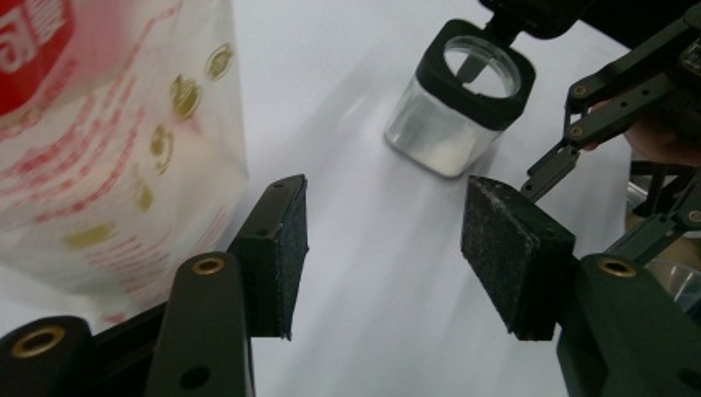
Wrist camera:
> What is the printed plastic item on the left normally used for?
Holding or packaging goods
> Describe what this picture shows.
An open black gripper reaches over a white surface with a clear, black-topped container holding some white contents, a printed plastic bag on the left, and part of another black mechanism on the right.
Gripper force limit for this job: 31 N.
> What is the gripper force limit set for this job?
The gripper force limit is 31 N.
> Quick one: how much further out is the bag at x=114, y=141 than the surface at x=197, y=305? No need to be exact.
0.03 metres
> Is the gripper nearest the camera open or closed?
It is open.
